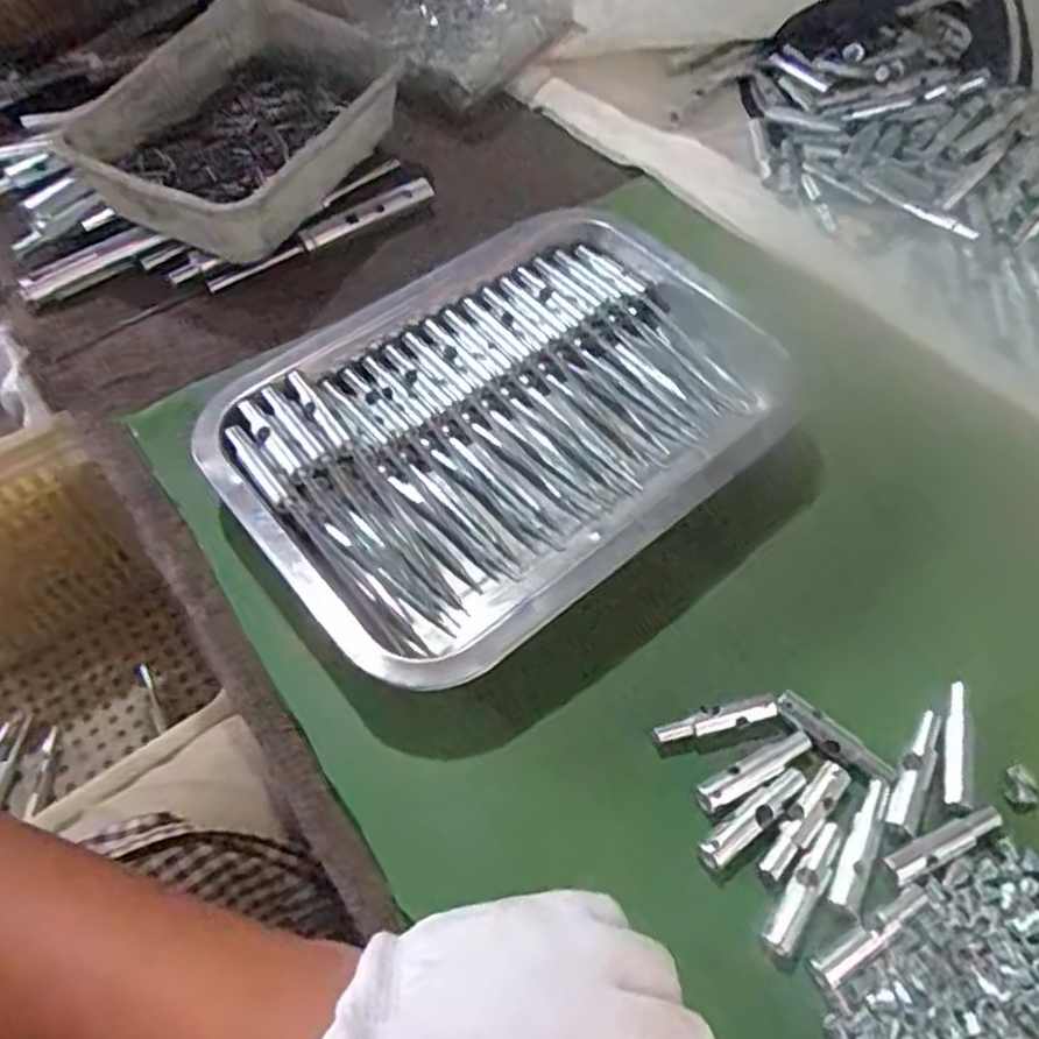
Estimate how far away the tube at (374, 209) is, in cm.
48.9
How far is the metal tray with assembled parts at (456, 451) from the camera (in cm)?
39.5
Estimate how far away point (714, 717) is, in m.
0.328
